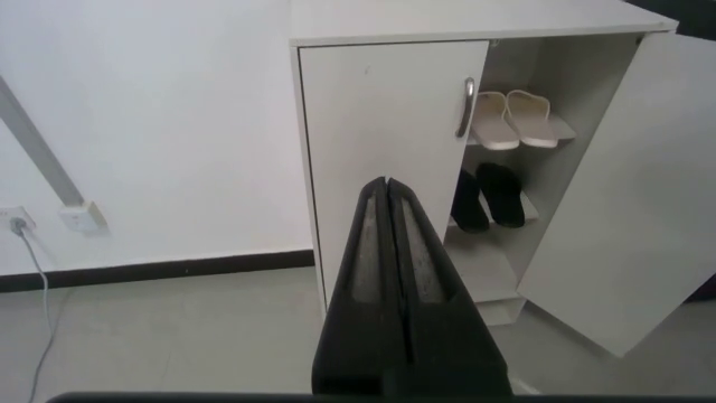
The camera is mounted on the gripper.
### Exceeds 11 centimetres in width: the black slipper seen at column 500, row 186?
Nope

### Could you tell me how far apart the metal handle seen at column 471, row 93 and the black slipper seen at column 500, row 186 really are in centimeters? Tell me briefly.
Around 39.8 centimetres.

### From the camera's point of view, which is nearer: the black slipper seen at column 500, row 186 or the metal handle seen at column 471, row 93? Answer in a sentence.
Pretty sure it's the metal handle.

